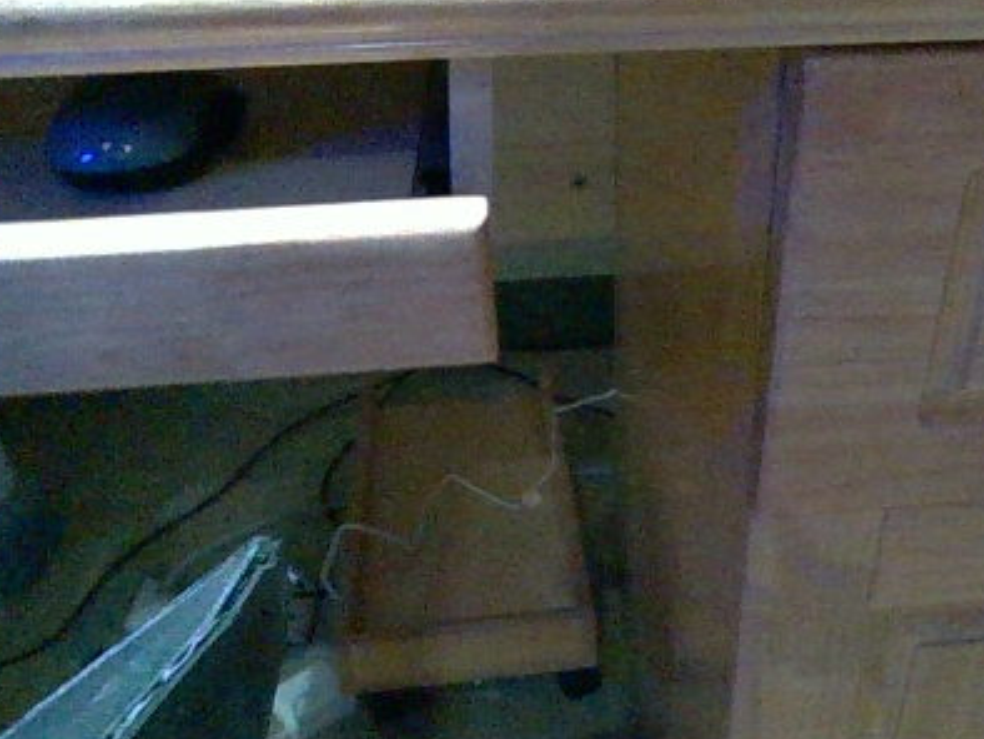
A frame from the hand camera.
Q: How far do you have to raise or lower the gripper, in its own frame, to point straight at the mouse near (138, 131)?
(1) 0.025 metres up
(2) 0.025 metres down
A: 2
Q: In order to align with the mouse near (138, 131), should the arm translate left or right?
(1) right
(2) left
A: 2
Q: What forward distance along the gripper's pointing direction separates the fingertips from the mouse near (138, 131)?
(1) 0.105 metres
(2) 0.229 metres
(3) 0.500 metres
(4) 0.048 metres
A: 2
